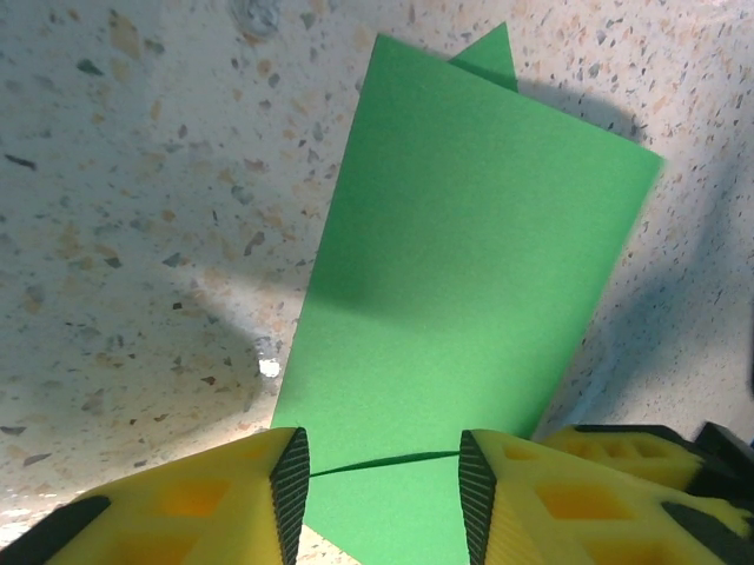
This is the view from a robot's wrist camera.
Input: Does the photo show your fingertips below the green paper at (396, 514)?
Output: No
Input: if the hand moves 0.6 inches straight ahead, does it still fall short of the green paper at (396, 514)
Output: Yes
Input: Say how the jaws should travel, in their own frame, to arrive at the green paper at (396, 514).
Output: Right: 0.2 inches, down: 2.4 inches and forward: 1.1 inches
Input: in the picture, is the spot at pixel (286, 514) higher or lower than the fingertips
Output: Lower
